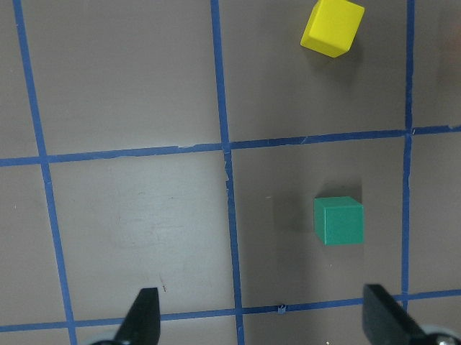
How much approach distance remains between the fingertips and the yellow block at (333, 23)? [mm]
The yellow block at (333, 23): 236 millimetres.
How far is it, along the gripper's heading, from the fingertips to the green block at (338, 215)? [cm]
About 25.0 centimetres.
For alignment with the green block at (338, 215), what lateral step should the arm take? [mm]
Just about 116 millimetres right.
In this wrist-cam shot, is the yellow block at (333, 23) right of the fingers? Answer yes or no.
yes
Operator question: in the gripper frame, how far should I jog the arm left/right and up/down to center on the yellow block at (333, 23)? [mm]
Move 99 millimetres right and 200 millimetres up.
